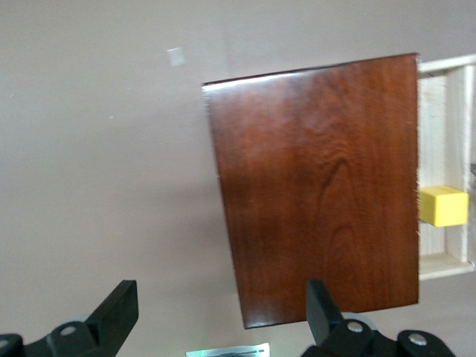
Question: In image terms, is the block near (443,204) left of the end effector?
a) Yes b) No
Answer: b)

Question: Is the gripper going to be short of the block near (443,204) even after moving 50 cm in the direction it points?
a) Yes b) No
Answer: b)

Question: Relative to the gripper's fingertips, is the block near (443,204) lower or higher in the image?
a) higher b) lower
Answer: a)

